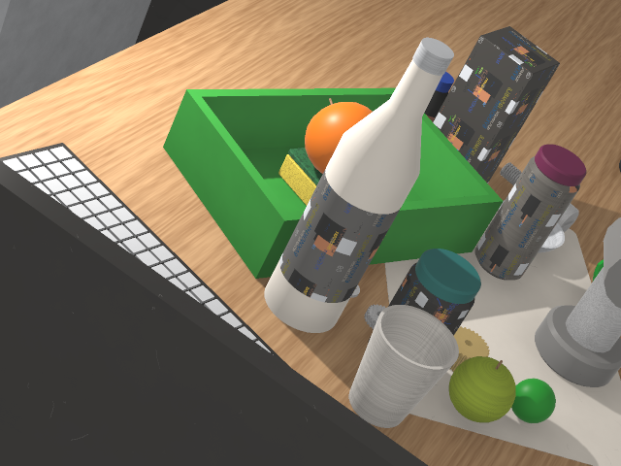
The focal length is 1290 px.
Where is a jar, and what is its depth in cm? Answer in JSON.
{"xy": [530, 212], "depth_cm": 135.7}
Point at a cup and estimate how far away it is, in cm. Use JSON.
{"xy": [396, 376], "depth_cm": 110.7}
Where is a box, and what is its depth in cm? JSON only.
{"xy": [494, 97], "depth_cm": 142.0}
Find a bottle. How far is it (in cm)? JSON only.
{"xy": [356, 201], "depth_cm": 112.6}
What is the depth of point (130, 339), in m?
0.882
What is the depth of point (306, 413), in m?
0.837
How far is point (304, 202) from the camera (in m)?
1.369
